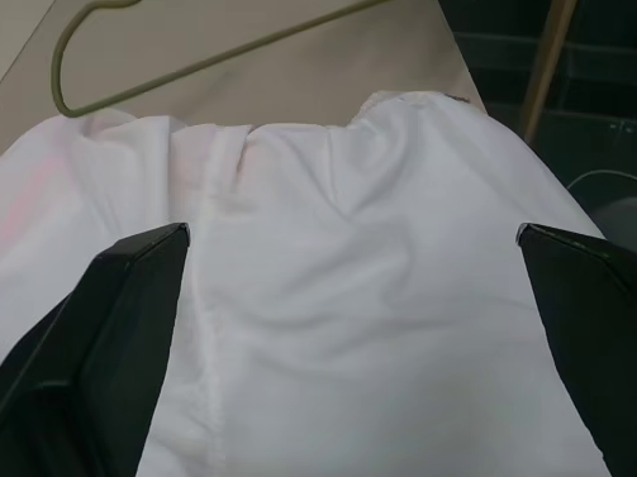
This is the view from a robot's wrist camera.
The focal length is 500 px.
3D dist the surface at <42, 227> to the shorts located at <345, 327>: 0.165 meters
the surface at <374, 319> observed depth: 0.231 meters
larger camera distance the surface at <447, 472> or the shorts located at <345, 327>: the shorts located at <345, 327>
the surface at <447, 472> to the surface at <374, 319> dist: 0.070 meters
the surface at <238, 292> depth (from camera): 0.236 meters
the surface at <617, 473>-the surface at <42, 227> closer to camera: the surface at <617, 473>
distance from camera to the surface at <476, 358>: 0.216 meters
